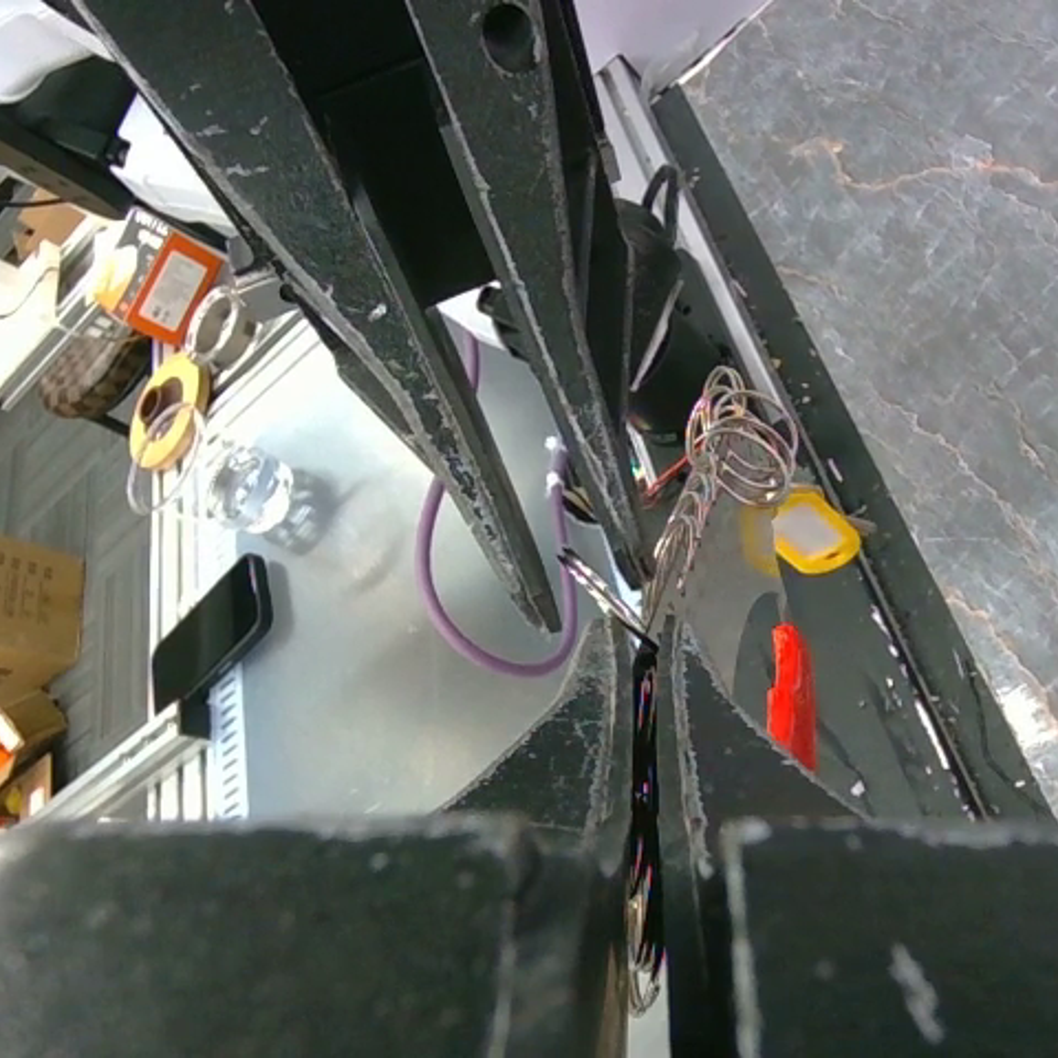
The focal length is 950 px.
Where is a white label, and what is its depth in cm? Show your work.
Position in the image: (168, 298)
Edges: (154, 323), (188, 256)
Span in the image = √((188 − 154)² + (323 − 256)²) = 75 px
Physical span ≈ 7.5 cm
Depth = focal length × physical span / span in the image = 950 × 7.5 / 75 = 95.0 cm
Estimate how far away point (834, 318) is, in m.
0.509
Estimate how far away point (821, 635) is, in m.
0.452
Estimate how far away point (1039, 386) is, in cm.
43.0
